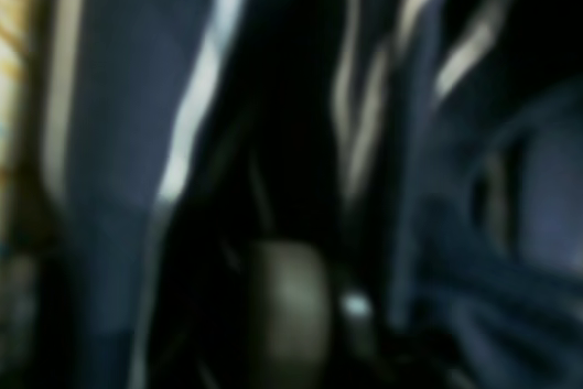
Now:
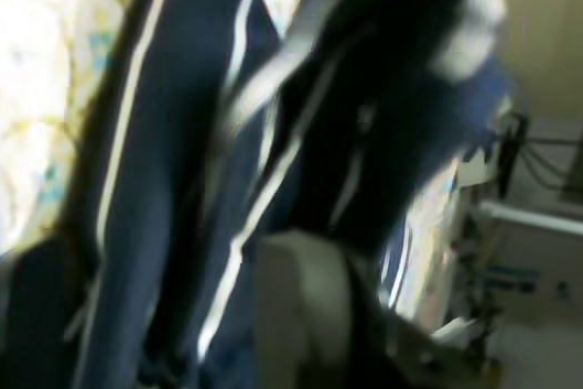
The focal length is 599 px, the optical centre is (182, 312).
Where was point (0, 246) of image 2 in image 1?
out of view
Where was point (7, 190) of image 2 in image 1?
out of view
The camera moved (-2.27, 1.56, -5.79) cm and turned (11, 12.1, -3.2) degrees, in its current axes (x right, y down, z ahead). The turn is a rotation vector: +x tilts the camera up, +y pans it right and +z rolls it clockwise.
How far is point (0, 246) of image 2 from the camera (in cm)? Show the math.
Match in image 1: out of view, so can't triangulate
Estimated depth ≈ 14.5 cm
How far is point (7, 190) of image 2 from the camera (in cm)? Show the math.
Match in image 1: out of view, so can't triangulate
Estimated depth ≈ 14.4 cm
